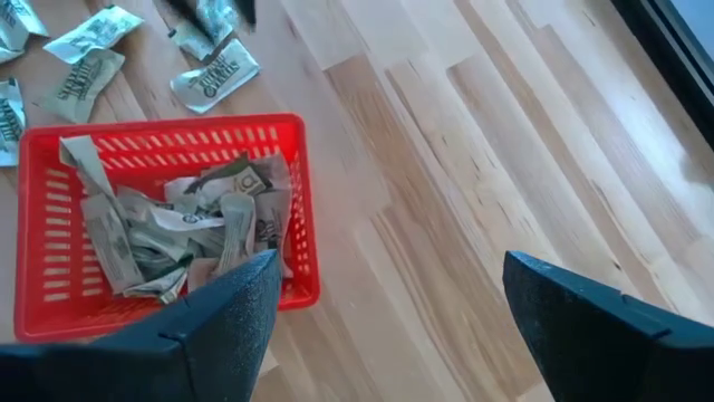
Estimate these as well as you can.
the red perforated plastic basket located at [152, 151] side-to-side offset from the fingertips (millimetres; use signs: + is right):
-145
the packet located at [206, 84] side-to-side offset from the fingertips (millimetres; use signs: + is right):
-126
TCP approach distance the red perforated plastic basket (millimetres):
130
gripper advance to level with the packet located at [206, 84] (millimetres):
185
